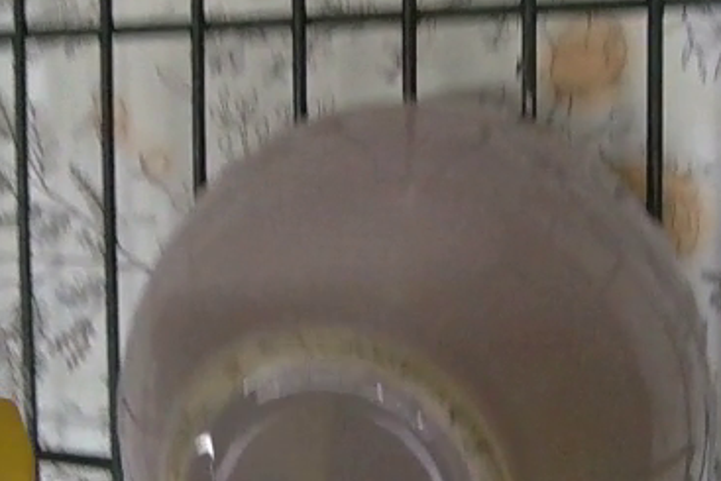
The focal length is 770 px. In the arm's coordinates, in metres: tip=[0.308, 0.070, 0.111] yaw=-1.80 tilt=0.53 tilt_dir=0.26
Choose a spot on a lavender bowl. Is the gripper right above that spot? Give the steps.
Lavender bowl: pixel (413, 317)
Spot straight below the gripper: (407, 406)
Error right in the picture ≈ 0.000 m
Error up in the picture ≈ 0.010 m
Picture right, in the arm's axes = (cos(yaw), sin(yaw)) = (cos(-1.80), sin(-1.80)) = (-0.227, -0.974)
Picture up, in the arm's axes = (-sin(yaw), cos(yaw)) = (0.974, -0.227)
Move = error right × picture right + error up × picture up = 0.000 × (-0.227, -0.974) + 0.010 × (0.974, -0.227) = (0.010, -0.002) m
New position = tip + move = (0.308, 0.070) + (0.010, -0.002) = (0.318, 0.068) m
Distance to move = √(0.010² + (-0.002)²) = 0.010 m
Lined up (within 0.02 m)? 0.010 < 0.02, so yes
